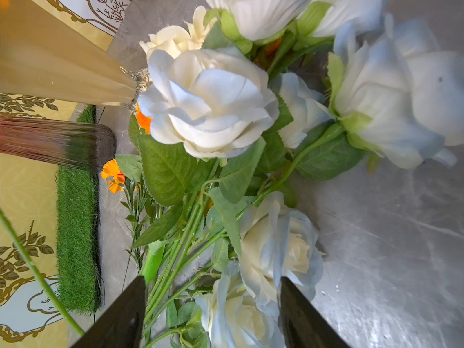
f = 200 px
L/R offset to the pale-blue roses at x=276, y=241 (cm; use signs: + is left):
-4.6
